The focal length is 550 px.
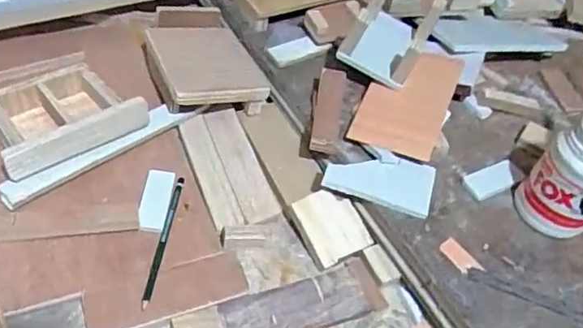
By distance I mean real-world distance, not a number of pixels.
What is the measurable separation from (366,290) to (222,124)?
0.874ft

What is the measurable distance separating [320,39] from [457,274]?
1.132ft

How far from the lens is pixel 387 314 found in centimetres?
58.3

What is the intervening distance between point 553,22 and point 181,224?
615mm

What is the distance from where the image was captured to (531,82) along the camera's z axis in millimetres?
751

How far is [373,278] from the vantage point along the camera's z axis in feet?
1.959

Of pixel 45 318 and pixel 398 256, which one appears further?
pixel 398 256

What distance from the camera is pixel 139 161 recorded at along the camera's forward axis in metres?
0.637

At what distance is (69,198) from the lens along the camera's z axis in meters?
0.586

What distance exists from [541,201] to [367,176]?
0.179 m

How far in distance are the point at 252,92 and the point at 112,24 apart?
0.261 metres

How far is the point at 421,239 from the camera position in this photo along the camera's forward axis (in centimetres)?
58.2

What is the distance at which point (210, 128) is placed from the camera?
2.278 feet

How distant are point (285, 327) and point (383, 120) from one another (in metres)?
0.267

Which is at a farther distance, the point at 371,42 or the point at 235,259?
the point at 371,42

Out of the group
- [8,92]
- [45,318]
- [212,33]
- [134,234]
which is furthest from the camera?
[212,33]

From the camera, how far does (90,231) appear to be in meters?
0.568

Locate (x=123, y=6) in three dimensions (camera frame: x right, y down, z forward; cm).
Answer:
(-23.5, -22.0, 75.8)

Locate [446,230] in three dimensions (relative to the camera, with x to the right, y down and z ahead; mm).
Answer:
(163, 70, 595)

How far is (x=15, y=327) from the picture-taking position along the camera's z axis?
20.01 inches

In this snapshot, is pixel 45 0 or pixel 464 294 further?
pixel 45 0

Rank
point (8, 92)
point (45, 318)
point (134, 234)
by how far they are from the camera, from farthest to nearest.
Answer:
1. point (8, 92)
2. point (134, 234)
3. point (45, 318)

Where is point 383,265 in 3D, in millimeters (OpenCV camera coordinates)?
(98, 108, 599)
